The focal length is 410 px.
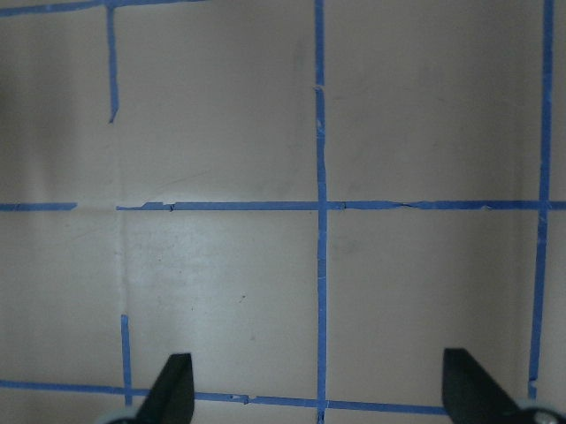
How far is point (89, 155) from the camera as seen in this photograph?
1.635 ft

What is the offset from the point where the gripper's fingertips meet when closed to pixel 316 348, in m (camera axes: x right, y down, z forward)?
(0.025, 0.105, 0.330)

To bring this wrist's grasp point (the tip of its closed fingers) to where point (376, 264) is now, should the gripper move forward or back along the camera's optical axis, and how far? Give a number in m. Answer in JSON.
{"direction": "forward", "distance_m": 0.311}

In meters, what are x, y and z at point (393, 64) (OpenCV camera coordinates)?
(0.119, -0.161, 0.447)

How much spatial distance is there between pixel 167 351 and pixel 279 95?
33.9cm

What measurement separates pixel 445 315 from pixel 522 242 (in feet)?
0.382

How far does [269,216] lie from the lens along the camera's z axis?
0.480m

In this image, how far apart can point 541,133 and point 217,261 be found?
1.263ft

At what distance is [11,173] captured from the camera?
51.3cm

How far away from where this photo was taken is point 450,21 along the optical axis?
0.436 m

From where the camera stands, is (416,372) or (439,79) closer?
(439,79)

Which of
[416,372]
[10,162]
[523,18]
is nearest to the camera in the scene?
[523,18]

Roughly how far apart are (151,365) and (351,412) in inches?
9.96

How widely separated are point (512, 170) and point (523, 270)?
0.112m

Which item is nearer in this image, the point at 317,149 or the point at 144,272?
the point at 317,149

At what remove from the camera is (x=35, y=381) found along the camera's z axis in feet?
1.770

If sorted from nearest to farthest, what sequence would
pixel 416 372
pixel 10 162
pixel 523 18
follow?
pixel 523 18 → pixel 416 372 → pixel 10 162

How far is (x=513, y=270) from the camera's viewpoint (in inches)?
17.87

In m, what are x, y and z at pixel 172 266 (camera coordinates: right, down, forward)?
(-0.136, 0.066, 0.500)

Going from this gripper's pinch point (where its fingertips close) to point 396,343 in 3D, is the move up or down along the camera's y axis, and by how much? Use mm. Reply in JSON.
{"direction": "down", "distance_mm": 95}

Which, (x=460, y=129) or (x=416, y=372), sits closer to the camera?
(x=460, y=129)

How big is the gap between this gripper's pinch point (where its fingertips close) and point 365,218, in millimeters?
321

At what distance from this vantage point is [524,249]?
17.72 inches

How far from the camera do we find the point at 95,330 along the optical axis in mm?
521

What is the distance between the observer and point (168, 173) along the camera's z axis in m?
0.489

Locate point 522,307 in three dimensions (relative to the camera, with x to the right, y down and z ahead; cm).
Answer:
(26.4, 10.7, 45.7)

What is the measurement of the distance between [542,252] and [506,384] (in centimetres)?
15.7
